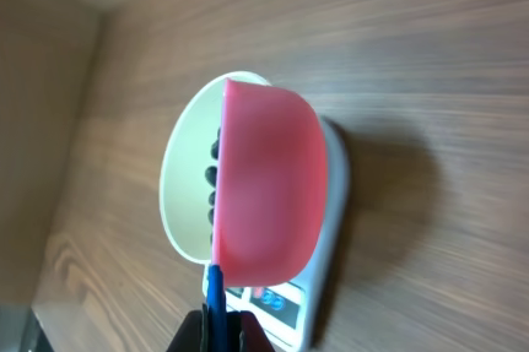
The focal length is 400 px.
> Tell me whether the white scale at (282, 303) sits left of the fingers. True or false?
false
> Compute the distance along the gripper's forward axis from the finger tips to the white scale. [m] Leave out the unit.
0.214
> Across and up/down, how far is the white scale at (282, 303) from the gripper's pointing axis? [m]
0.053 to the right, 0.179 down
